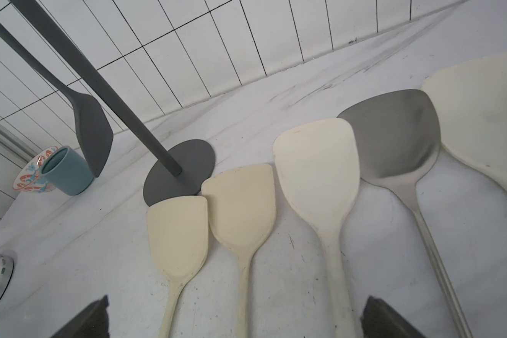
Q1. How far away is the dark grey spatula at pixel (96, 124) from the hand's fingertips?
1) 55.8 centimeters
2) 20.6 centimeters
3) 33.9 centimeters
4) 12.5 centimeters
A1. 3

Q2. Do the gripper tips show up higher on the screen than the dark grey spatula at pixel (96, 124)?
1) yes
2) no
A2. 2

